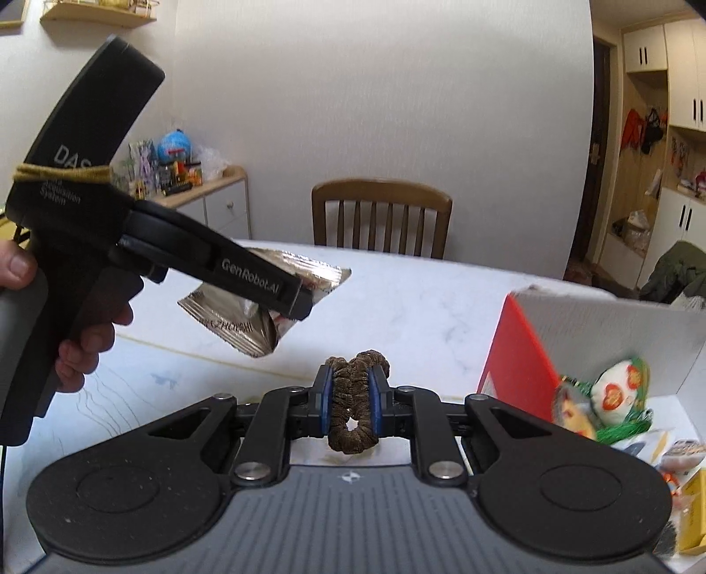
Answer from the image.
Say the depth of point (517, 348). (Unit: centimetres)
approximately 18.3 cm

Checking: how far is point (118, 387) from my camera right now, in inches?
approximately 9.9 in

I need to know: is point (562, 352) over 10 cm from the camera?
yep

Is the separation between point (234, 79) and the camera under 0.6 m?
nope

